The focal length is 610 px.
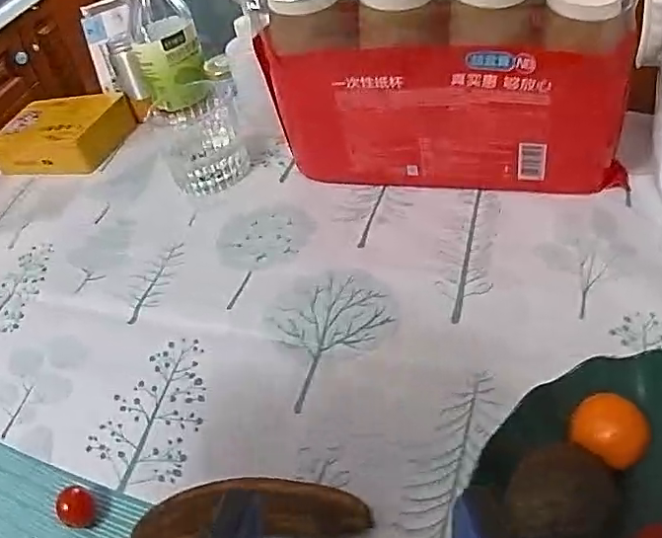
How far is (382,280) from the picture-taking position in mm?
449

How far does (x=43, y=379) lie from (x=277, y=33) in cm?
32.3

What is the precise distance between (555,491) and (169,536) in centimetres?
20.8

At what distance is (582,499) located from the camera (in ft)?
0.82

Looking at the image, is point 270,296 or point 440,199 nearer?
point 270,296

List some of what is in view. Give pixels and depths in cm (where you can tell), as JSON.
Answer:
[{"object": "cherry tomato", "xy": [75, 504], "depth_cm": 33.3}, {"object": "brown banana", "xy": [300, 507], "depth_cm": 30.3}, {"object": "glass", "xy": [211, 157]}, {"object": "yellow box", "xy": [63, 137], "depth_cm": 63.1}]

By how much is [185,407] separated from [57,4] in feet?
2.02

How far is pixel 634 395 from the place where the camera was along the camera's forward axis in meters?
0.32

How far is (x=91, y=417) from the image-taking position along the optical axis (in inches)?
15.97

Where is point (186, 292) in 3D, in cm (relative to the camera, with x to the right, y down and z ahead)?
(-11.6, 1.8, 47.7)

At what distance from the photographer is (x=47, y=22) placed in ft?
5.20

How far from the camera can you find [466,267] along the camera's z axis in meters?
0.45

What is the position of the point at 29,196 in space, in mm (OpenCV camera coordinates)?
(-354, -93, 645)

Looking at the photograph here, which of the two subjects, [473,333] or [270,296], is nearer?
[473,333]

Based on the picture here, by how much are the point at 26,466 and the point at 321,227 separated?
0.30 meters

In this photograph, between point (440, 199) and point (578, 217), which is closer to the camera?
point (578, 217)

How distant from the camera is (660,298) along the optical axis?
0.39m

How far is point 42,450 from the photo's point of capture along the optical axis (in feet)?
1.28
